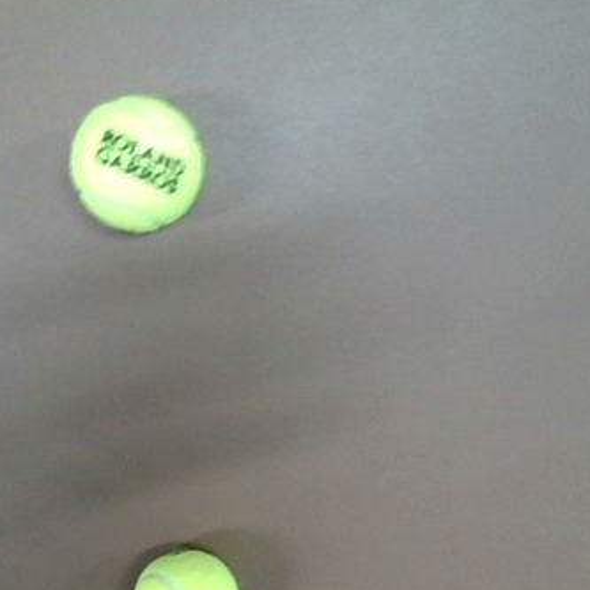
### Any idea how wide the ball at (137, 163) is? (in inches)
2.7 in

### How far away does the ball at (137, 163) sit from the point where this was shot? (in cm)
34.0 cm

